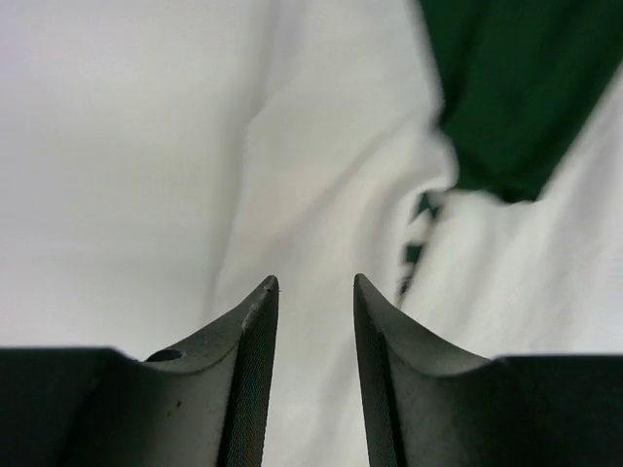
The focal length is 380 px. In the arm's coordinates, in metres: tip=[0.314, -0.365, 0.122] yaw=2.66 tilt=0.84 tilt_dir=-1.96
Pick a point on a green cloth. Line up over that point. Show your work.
Green cloth: pixel (527, 67)
Going straight down, the gripper lands at: (331, 255)
Offset right in the picture: about 0.123 m
Offset up in the picture: about 0.119 m
Picture right, in the arm's axes = (cos(yaw), sin(yaw)) = (cos(2.66), sin(2.66)) = (-0.886, 0.463)
Picture up, in the arm's axes = (-sin(yaw), cos(yaw)) = (-0.463, -0.886)
Move = offset right * picture right + offset up * picture up = 0.123 * (-0.886, 0.463) + 0.119 * (-0.463, -0.886) = (-0.164, -0.048) m
Target = tip + move = (0.314, -0.365) + (-0.164, -0.048) = (0.150, -0.413) m
Distance to move = sqrt((-0.164)^2 + (-0.048)^2) = 0.171 m
Lined up to begin with (within 0.02 m)? 0.171 >= 0.02, so no
